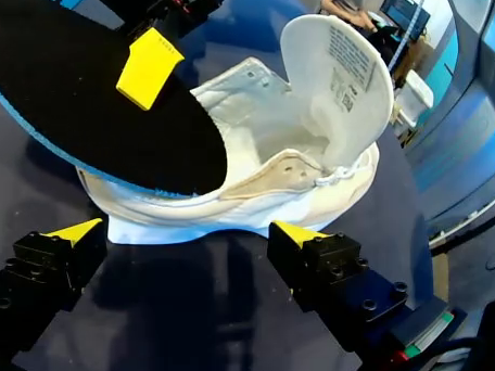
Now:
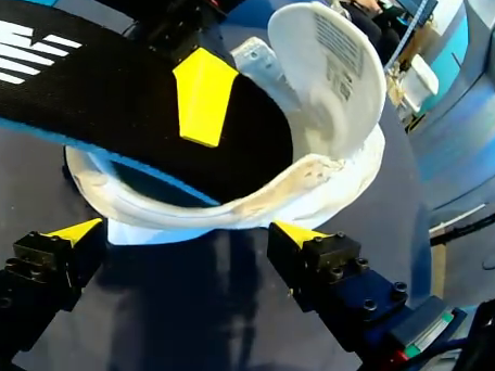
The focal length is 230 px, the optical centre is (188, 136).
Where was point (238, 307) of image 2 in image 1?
[239, 312]
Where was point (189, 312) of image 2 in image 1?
[191, 318]
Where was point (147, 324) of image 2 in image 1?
[148, 330]
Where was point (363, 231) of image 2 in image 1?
[361, 238]
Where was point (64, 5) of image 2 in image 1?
hidden
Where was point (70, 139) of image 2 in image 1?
moved
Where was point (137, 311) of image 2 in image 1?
[138, 317]
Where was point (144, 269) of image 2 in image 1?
[147, 274]
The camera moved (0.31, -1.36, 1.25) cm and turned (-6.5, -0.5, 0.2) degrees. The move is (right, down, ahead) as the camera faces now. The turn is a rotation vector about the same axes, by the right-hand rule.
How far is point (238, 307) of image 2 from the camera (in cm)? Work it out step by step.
Same point in image 1: (239, 312)
Lens distortion: too large to triangulate
Depth by eye ≈ 15.1 cm
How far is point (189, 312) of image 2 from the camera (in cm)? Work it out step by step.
Same point in image 1: (191, 318)
Lens distortion: too large to triangulate
Depth by eye ≈ 14.7 cm
